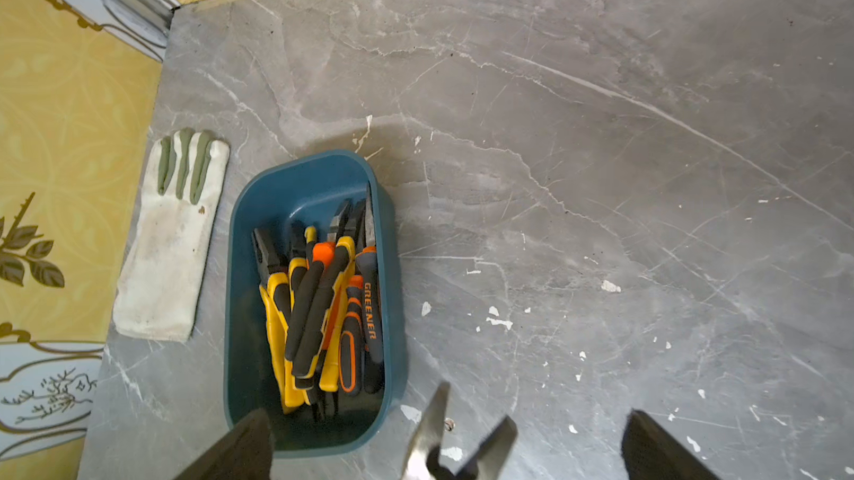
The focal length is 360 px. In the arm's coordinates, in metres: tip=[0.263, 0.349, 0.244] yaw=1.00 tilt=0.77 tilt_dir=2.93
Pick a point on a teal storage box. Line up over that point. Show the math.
Teal storage box: pixel (304, 167)
Where the gripper would land: (527, 359)
Offset right in the picture ≈ -0.200 m
Offset up in the picture ≈ 0.165 m
Picture right, in the arm's axes = (cos(yaw), sin(yaw)) = (cos(1.00), sin(1.00)) = (0.540, 0.841)
Picture up, in the arm's axes = (-sin(yaw), cos(yaw)) = (-0.841, 0.540)
Move = offset right * picture right + offset up * picture up = -0.200 * (0.540, 0.841) + 0.165 * (-0.841, 0.540) = (-0.247, -0.079) m
Goal = tip + move = (0.263, 0.349) + (-0.247, -0.079) = (0.016, 0.270) m
Length of the move = sqrt((-0.247)^2 + (-0.079)^2) = 0.259 m
Lined up before the move (within 0.02 m)? 0.259 >= 0.02, so no
